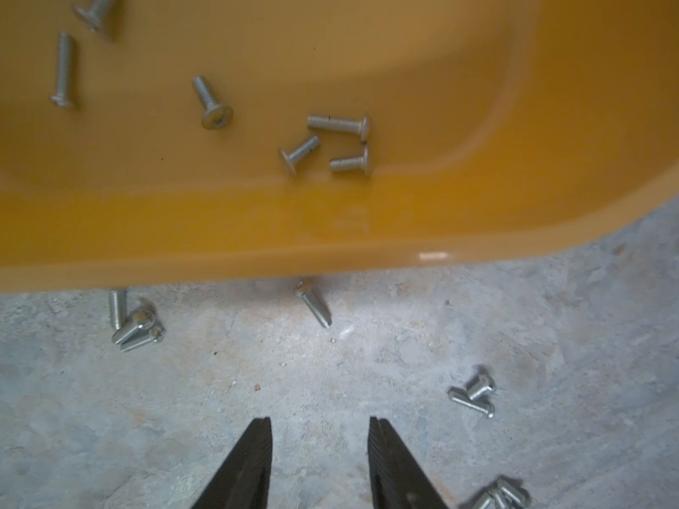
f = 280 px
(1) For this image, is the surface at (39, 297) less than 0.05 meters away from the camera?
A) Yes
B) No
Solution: B
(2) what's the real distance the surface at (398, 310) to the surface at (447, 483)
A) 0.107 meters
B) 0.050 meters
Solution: A
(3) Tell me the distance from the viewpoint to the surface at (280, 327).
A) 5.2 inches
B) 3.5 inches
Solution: A
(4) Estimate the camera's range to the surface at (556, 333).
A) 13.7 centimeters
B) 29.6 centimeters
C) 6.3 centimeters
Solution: A
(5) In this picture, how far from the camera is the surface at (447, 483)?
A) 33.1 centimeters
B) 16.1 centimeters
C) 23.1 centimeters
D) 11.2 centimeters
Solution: B
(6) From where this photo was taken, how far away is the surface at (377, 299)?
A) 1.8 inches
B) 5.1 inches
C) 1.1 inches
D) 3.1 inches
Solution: B
